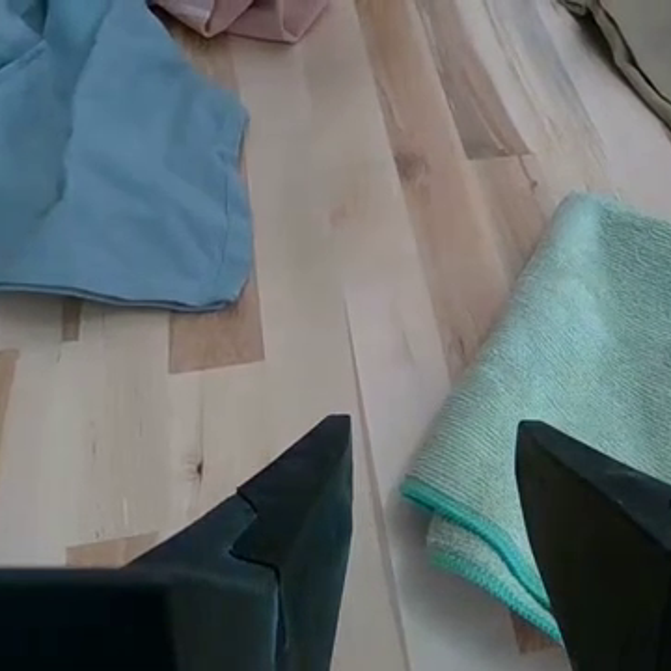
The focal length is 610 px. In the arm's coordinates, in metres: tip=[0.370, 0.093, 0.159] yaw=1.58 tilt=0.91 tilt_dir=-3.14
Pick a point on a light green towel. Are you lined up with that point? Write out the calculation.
Light green towel: at (655, 351)
Spot straight below the gripper: (405, 589)
Error right in the picture ~ 0.110 m
Error up in the picture ~ 0.092 m
Picture right, in the arm's axes = (cos(yaw), sin(yaw)) = (cos(1.58), sin(1.58)) = (-0.009, 1.000)
Picture up, in the arm's axes = (-sin(yaw), cos(yaw)) = (-1.000, -0.009)
Move = error right * picture right + error up * picture up = 0.110 * (-0.009, 1.000) + 0.092 * (-1.000, -0.009) = (-0.093, 0.109) m
Goal = tip + move = (0.370, 0.093) + (-0.093, 0.109) = (0.277, 0.202) m
Distance to move = sqrt((-0.093)**2 + 0.109**2) = 0.143 m
Lined up (within 0.02 m)? 0.143 >= 0.02, so no
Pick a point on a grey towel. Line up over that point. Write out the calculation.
Grey towel: at (62, 136)
Spot straight below the gripper: (405, 589)
Error right in the picture ~ -0.175 m
Error up in the picture ~ 0.211 m
Picture right, in the arm's axes = (cos(yaw), sin(yaw)) = (cos(1.58), sin(1.58)) = (-0.009, 1.000)
Picture up, in the arm's axes = (-sin(yaw), cos(yaw)) = (-1.000, -0.009)
Move = error right * picture right + error up * picture up = -0.175 * (-0.009, 1.000) + 0.211 * (-1.000, -0.009) = (-0.209, -0.177) m
Goal = tip + move = (0.370, 0.093) + (-0.209, -0.177) = (0.161, -0.084) m
Distance to move = sqrt((-0.209)**2 + (-0.177)**2) = 0.274 m
Lined up before the move (within 0.02 m)? 0.274 >= 0.02, so no
